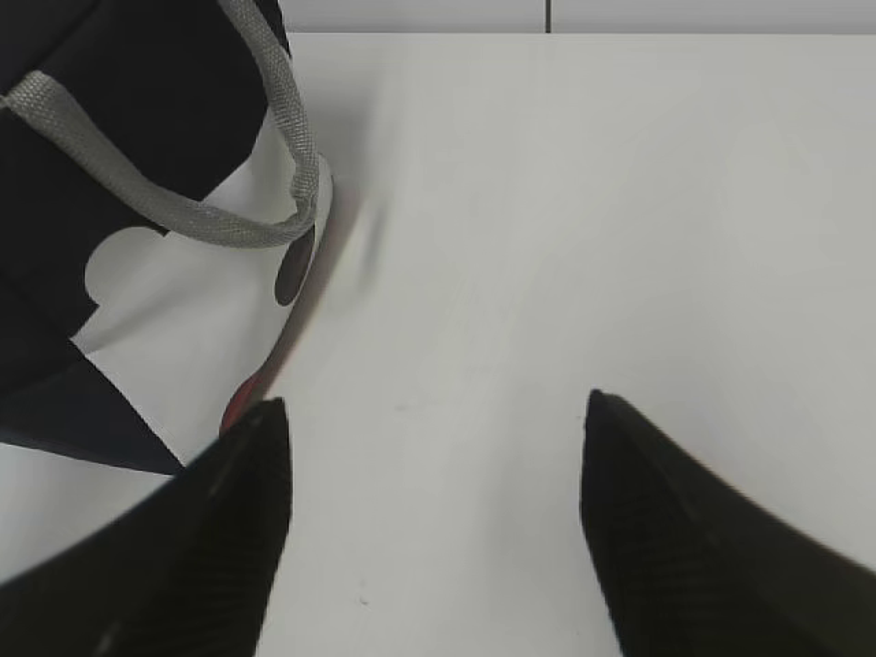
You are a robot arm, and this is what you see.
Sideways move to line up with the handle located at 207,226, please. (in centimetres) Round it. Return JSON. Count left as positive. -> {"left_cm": 10}
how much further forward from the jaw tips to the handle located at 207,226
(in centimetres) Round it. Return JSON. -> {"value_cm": 20}
